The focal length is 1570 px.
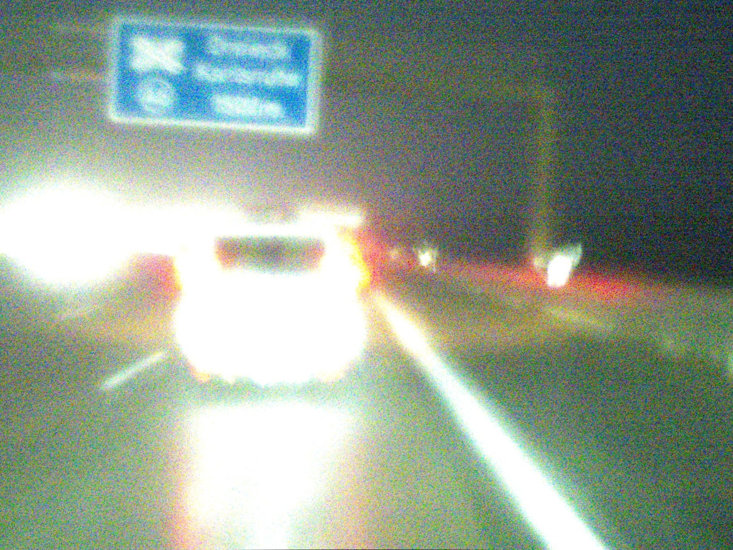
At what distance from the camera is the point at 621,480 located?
35.0 feet

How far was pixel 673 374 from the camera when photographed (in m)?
20.2

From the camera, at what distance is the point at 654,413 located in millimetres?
15362

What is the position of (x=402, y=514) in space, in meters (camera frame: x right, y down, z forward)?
(0.20, 1.38, 9.11)

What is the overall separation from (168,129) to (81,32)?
12.2 ft

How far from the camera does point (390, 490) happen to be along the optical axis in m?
10.1

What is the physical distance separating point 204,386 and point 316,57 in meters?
32.2

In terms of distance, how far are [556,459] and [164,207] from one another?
35320 millimetres

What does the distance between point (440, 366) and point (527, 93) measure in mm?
26484

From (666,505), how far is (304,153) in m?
36.8

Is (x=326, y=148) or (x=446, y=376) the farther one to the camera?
(x=326, y=148)

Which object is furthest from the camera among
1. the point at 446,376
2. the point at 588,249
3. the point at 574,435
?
the point at 588,249

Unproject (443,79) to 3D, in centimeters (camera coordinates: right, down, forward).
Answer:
(226, -570, 4608)

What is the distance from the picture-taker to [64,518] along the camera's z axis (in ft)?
29.0

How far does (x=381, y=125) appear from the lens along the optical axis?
151ft

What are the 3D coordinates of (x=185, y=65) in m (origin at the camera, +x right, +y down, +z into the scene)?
(-5.28, -6.07, 45.84)

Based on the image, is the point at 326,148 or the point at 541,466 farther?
the point at 326,148

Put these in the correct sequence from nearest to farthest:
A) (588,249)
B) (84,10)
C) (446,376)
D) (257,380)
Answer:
(257,380) → (446,376) → (588,249) → (84,10)

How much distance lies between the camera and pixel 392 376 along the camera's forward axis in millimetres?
14565

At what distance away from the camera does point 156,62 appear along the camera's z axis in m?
45.9

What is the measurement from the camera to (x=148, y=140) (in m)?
45.9

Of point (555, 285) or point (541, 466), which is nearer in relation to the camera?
point (541, 466)

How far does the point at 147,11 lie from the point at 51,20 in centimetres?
277
